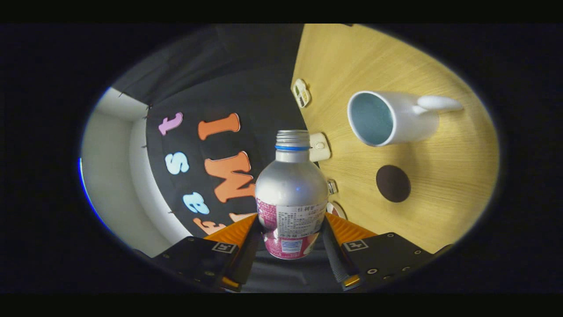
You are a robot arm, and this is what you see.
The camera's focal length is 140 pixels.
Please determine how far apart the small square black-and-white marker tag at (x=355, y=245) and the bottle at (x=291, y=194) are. 0.061 m or so.
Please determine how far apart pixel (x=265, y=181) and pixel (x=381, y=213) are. 0.374 m or so.
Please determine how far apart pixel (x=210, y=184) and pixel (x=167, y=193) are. 0.469 m or so.
